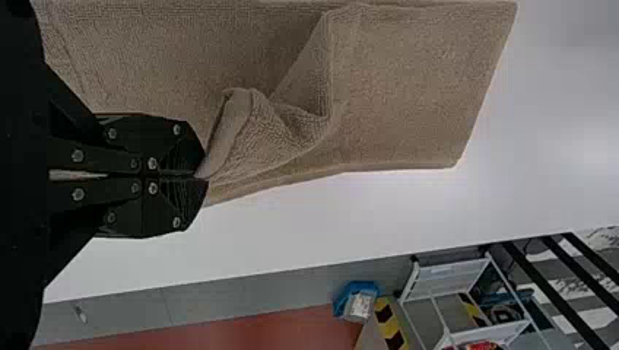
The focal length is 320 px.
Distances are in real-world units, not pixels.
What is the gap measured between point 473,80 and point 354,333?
2539mm

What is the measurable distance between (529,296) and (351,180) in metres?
2.719

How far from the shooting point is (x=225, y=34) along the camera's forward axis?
0.264 m

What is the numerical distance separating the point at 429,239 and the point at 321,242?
0.604ft

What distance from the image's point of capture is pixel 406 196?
0.434 metres

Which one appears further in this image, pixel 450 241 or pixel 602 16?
pixel 450 241

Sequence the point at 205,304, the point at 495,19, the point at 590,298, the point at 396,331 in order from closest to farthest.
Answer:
1. the point at 495,19
2. the point at 205,304
3. the point at 396,331
4. the point at 590,298

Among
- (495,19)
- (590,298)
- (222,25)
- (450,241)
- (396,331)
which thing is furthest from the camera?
(590,298)

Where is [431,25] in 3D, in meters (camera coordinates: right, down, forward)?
(0.107, -0.136, 0.288)

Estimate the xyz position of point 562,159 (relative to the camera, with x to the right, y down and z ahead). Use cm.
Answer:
(36.3, -2.0, 45.9)

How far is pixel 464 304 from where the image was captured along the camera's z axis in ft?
7.389

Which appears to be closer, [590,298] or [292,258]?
[292,258]

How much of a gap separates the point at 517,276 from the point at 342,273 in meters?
1.437

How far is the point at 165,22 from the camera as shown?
0.250m

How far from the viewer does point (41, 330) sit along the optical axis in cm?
168.4

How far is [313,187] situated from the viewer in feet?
1.277

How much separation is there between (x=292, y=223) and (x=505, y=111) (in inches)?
11.76

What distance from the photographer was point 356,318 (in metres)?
2.048

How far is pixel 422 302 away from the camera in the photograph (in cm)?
220.3

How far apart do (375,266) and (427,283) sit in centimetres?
41.7

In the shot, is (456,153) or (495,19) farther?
(456,153)

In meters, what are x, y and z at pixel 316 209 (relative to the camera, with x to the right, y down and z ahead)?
(0.002, 0.046, 0.413)

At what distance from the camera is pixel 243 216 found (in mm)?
394
